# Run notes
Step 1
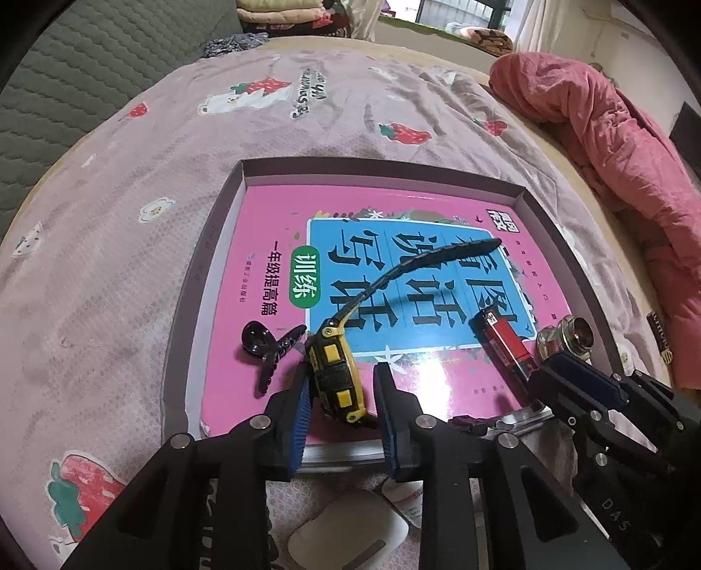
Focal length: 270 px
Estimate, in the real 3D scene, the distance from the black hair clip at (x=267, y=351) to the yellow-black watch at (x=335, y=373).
Roughly 47 mm.
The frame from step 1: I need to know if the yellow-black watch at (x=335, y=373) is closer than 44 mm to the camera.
No.
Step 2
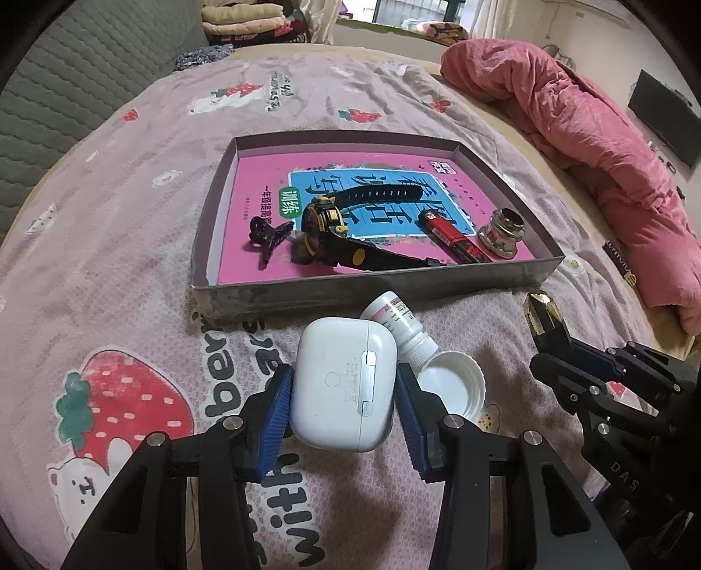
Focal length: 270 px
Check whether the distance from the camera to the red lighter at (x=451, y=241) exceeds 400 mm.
No.
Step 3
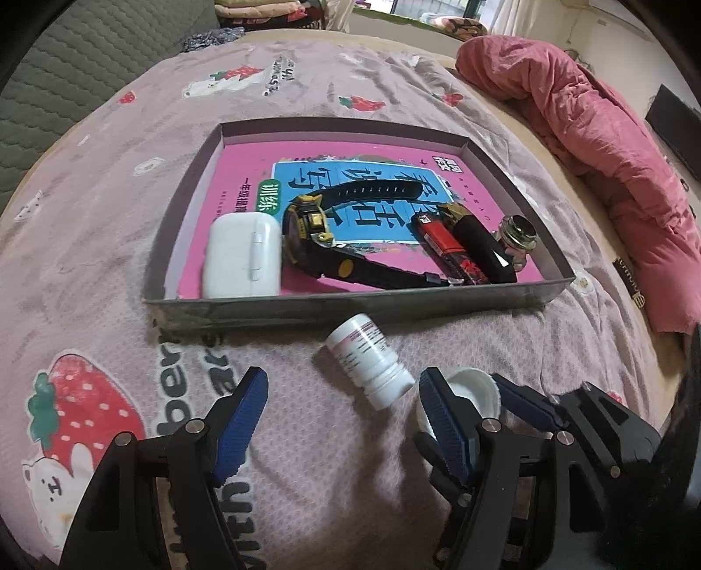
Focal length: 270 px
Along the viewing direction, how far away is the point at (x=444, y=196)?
Roughly 234 mm.
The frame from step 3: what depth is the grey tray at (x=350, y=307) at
Roughly 135 mm.
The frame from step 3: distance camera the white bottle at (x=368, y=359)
Roughly 128 mm.
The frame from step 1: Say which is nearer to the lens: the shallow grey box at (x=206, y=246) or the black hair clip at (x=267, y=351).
The black hair clip.
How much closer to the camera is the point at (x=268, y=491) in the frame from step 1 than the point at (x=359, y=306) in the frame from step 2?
67 mm.
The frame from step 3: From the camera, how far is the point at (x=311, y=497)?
Roughly 111 mm.
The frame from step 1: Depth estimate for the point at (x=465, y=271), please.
Roughly 192 mm.
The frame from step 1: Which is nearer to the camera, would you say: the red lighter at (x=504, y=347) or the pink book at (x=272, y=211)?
The red lighter.
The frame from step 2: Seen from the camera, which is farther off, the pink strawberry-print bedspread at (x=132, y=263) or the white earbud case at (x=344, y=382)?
The pink strawberry-print bedspread.
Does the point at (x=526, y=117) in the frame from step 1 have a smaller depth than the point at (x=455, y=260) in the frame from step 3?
No.
